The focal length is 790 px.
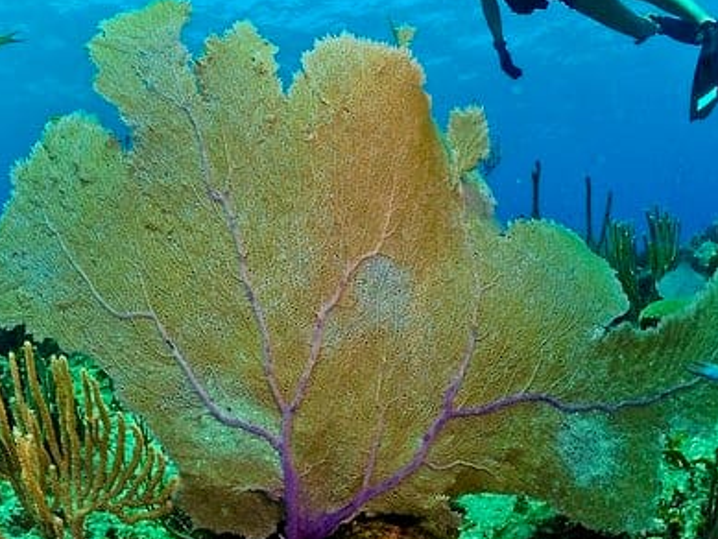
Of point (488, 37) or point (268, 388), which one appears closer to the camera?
point (268, 388)

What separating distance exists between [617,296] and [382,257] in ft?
2.82

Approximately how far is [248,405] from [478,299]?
88 centimetres

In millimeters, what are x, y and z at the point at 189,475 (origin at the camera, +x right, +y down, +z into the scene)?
(-588, 710, 2797)

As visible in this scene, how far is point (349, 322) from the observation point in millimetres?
2732

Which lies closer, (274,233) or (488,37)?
(274,233)

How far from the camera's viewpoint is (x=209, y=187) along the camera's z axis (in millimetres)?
2790

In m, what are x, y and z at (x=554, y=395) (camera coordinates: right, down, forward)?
(0.69, 0.45, 2.82)

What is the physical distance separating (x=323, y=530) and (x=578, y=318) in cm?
117

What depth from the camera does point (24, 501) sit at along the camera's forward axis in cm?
254

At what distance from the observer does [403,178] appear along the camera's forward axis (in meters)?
2.73

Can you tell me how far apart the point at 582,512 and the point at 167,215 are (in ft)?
5.89

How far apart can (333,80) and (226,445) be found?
4.33 ft

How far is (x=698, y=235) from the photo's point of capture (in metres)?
14.5

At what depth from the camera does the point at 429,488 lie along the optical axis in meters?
2.86

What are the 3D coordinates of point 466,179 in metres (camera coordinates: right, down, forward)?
(0.38, -0.32, 2.82)

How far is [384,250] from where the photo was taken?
273 cm

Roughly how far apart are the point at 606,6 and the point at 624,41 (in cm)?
5039

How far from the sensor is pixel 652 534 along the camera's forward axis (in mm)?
3099

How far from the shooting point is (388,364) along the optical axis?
2.75 meters
